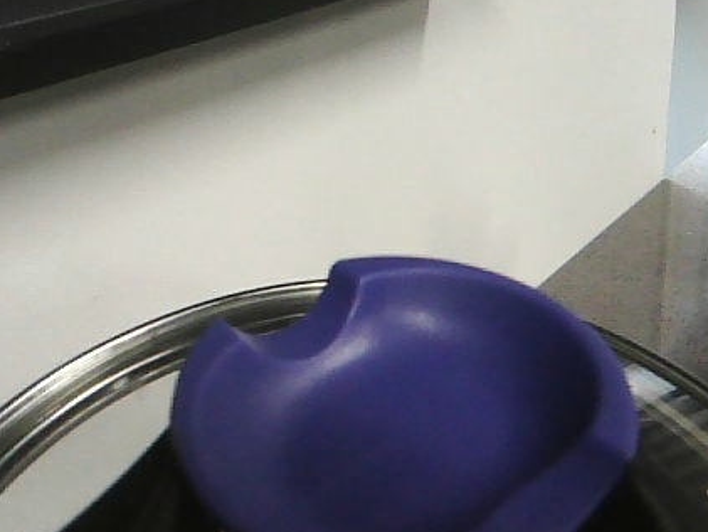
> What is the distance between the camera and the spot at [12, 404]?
Looks like 18.5 cm.
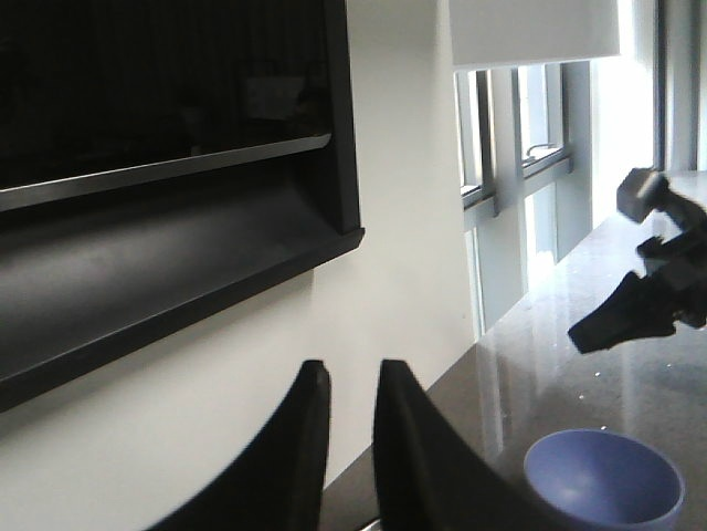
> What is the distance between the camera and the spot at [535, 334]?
Looks like 99.9 cm.
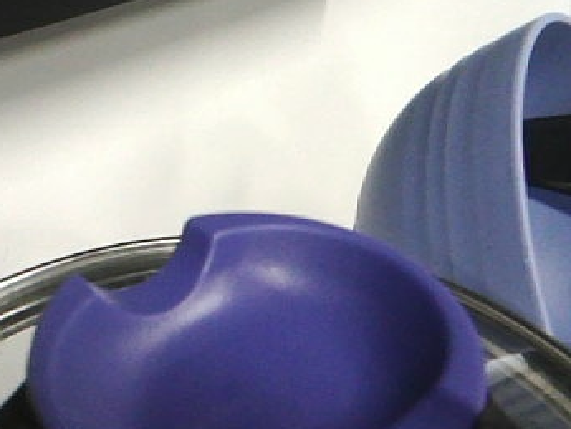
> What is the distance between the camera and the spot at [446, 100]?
Looks like 24.7 cm.
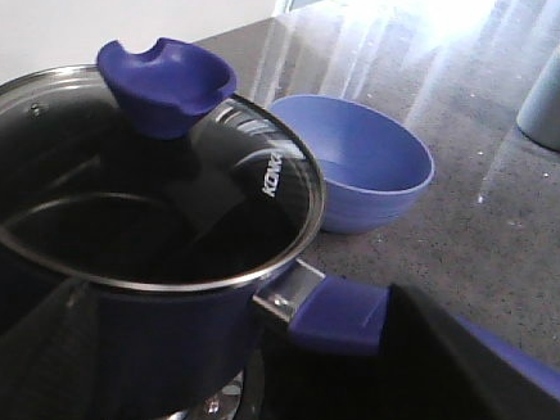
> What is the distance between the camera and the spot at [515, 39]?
Looks like 112.7 cm.
